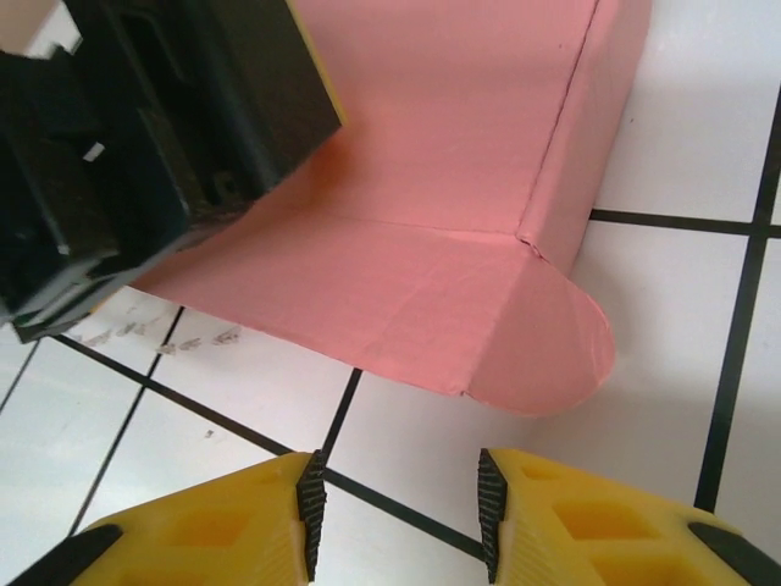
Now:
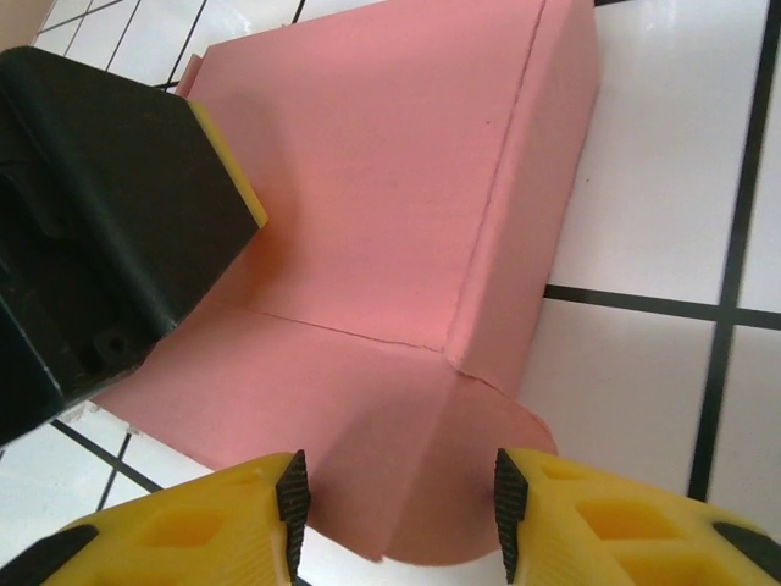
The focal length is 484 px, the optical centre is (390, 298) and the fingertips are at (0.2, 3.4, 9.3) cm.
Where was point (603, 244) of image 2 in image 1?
[646, 175]
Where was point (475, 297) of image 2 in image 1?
[550, 184]
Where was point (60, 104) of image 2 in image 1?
out of view
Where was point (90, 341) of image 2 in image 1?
[210, 178]
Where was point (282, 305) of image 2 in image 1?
[348, 208]
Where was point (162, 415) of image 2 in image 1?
[229, 299]
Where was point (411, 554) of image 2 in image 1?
[492, 398]
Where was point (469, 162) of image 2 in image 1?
[541, 79]
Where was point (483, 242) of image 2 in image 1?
[558, 139]
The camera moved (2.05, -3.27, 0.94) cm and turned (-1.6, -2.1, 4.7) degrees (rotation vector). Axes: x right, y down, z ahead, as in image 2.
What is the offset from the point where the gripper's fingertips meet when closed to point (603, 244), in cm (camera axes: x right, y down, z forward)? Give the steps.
In image 1: (646, 175)
Lens distortion: small
With the camera's turn undone = (646, 175) rotated by (1.6, 2.1, -4.7) degrees = (659, 136)
Parallax in y = 136 - 244 = -108 px
Pixels from centre = 136 - 298 = -162 px
Depth = (focal length * move down - pixels from centre * move ahead) / parallax = (484 * (-3.27) - (-162) * 0.94) / (-108) = (-1582.68 - (-152.28)) / (-108) = -1430.4 / (-108) = 13.2 cm
Right of the camera = (x - centre x) * depth / focal length = (603 - 390) * 13.2 / 484 = 5.8 cm
Down from the camera = (y - centre y) * depth / focal length = (244 - 298) * 13.2 / 484 = -1.5 cm
Offset = (right, down, depth) - fingertips = (5.8, -1.5, 13.2) - (0.2, 3.4, 9.3) = (5.6, -4.9, 3.9) cm
Between the fingers? no
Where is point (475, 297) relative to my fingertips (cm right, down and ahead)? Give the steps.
In image 1: (550, 184)
Lens distortion: small
With the camera's turn undone = (550, 184) rotated by (1.6, 2.1, -4.7) degrees = (560, 154)
Parallax in y = 154 - 297 = -143 px
Pixels from centre = 154 - 298 = -144 px
Depth = (focal length * move down - pixels from centre * move ahead) / parallax = (484 * (-3.27) - (-144) * 0.94) / (-143) = (-1582.68 - (-135.36)) / (-143) = -1447.32 / (-143) = 10.1 cm
Right of the camera = (x - centre x) * depth / focal length = (475 - 390) * 10.1 / 484 = 1.8 cm
Down from the camera = (y - centre y) * depth / focal length = (297 - 298) * 10.1 / 484 = 0.0 cm
Offset = (right, down, depth) - fingertips = (1.8, 0.0, 10.1) - (0.2, 3.4, 9.3) = (1.6, -3.4, 0.8) cm
Between the fingers? no
